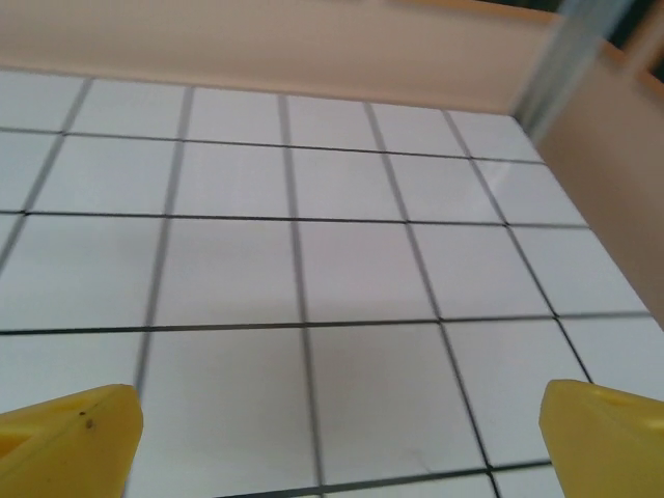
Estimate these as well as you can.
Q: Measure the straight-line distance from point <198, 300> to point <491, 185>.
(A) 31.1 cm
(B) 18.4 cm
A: (A)
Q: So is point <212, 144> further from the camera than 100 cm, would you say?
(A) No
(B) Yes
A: (A)
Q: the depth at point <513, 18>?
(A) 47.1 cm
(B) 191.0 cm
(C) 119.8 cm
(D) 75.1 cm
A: (A)
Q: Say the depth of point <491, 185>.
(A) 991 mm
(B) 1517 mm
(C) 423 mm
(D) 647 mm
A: (C)
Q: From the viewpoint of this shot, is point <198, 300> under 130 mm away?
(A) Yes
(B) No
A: (B)
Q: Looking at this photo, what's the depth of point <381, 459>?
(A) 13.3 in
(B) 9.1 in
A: (B)
